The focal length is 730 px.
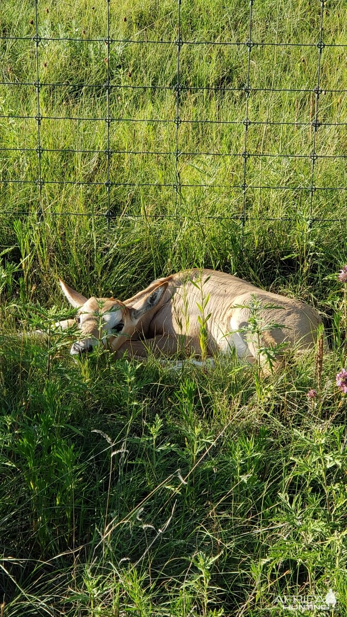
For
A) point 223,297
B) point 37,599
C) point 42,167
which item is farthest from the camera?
point 42,167

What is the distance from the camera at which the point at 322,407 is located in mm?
4016

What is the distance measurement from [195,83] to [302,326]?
4080 mm

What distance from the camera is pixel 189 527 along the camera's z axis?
3.38 meters

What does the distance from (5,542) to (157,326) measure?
2416 mm

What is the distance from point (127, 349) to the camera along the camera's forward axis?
463 cm

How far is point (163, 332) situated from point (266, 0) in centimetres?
537

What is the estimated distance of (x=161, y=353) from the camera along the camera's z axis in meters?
4.61

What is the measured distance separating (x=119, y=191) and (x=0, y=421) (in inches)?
121

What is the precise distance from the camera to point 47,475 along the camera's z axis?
11.0ft

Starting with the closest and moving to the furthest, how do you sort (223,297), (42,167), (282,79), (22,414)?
1. (22,414)
2. (223,297)
3. (42,167)
4. (282,79)

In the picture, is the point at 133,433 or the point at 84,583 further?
the point at 133,433

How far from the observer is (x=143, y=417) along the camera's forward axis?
4023 millimetres

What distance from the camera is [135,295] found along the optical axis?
5.07 m

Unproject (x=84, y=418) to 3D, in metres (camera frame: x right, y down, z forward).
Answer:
(-0.47, 0.58, 3.88)

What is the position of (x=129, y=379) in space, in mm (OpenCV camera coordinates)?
(-223, 360, 3703)

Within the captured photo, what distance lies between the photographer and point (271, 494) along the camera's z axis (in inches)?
140

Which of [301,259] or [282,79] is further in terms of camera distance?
[282,79]

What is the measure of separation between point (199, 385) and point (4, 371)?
1.10 meters

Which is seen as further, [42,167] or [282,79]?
[282,79]

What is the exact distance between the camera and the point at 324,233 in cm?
560

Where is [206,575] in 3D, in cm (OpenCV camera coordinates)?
(13, 105, 288)

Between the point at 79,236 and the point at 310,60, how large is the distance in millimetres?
3858
